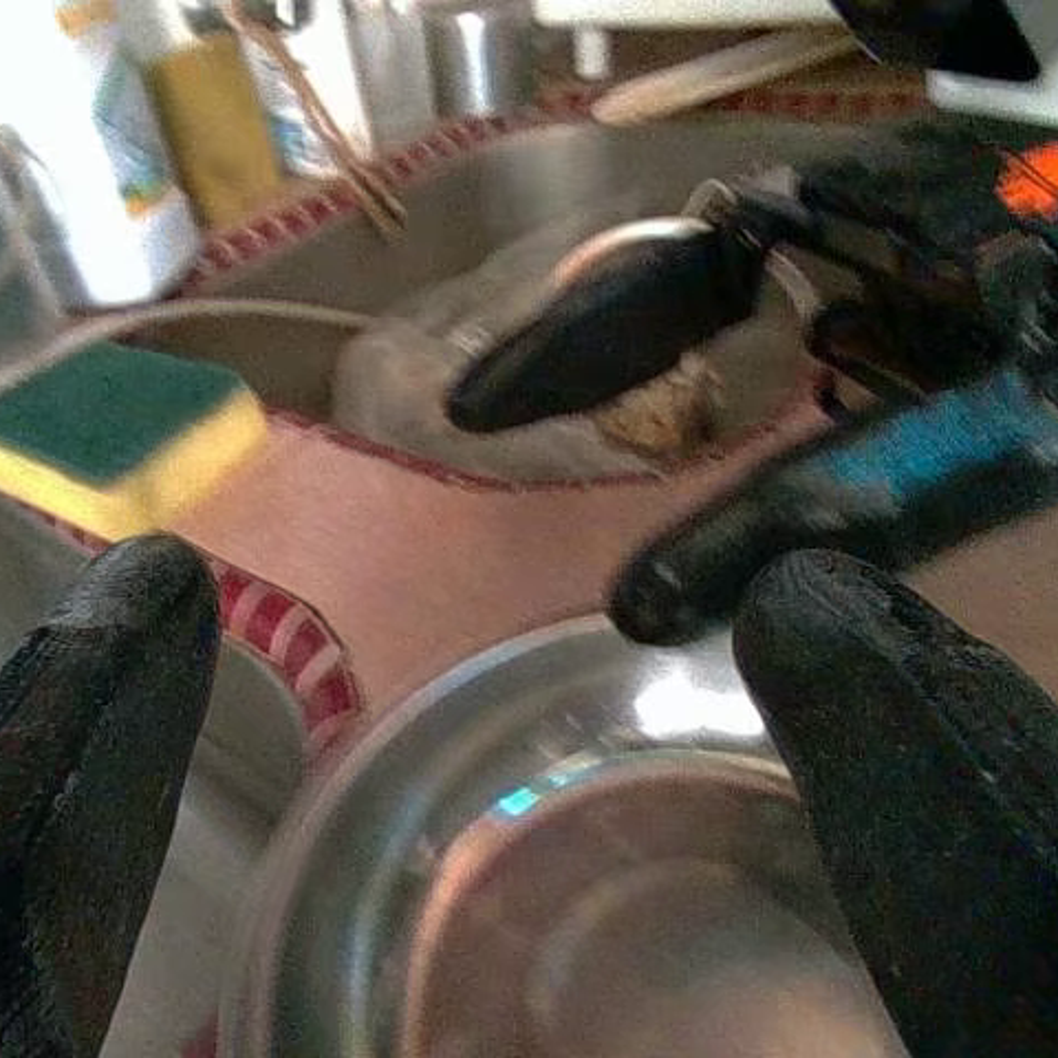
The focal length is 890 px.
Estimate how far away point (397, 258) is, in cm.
57.4
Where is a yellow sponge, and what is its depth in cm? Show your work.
Position in the image: (115, 439)
Endpoints: (15, 495), (237, 377)
Size in the image = √((237 − 15)² + (495 − 377)²) = 251 px
Physical size ≈ 8.8 cm
Depth = focal length × physical size / size in the image = 890 × 8.8 / 251 = 31.2 cm
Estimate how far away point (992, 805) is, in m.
0.064
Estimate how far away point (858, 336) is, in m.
0.182
